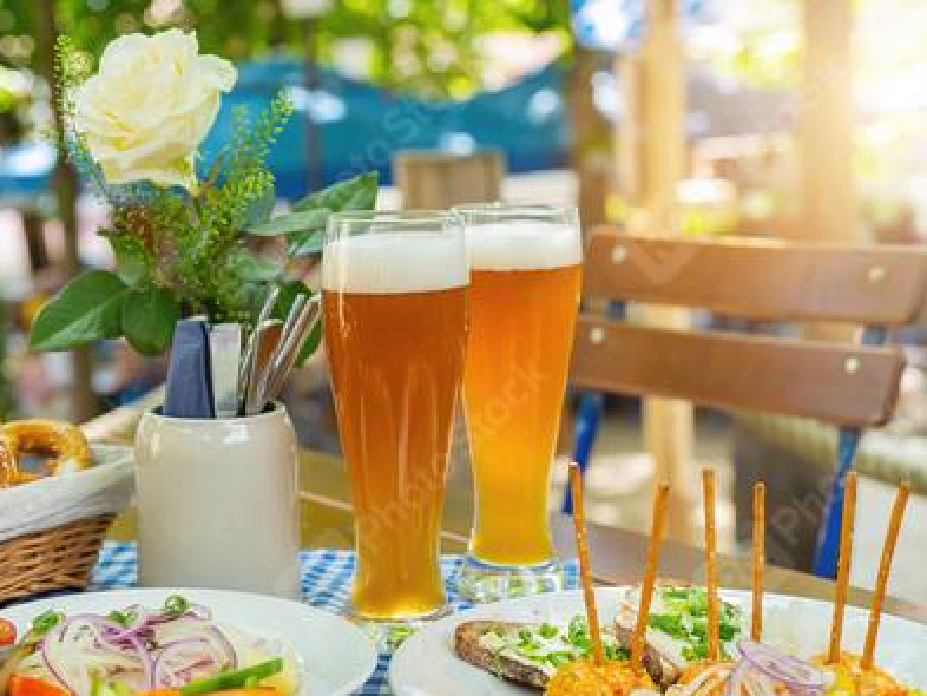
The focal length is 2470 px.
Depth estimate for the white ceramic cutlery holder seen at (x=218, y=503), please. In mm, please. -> Estimated at 1419 mm.
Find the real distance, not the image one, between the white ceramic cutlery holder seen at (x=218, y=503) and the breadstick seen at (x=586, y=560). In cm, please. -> About 27.9 cm.
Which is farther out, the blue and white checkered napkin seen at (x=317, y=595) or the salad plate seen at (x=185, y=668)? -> The farther one is the blue and white checkered napkin.
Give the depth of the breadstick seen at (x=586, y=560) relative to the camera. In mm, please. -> Estimated at 1213 mm.
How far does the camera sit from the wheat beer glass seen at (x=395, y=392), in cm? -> I'd estimate 137.1 cm.
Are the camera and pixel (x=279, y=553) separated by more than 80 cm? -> Yes.
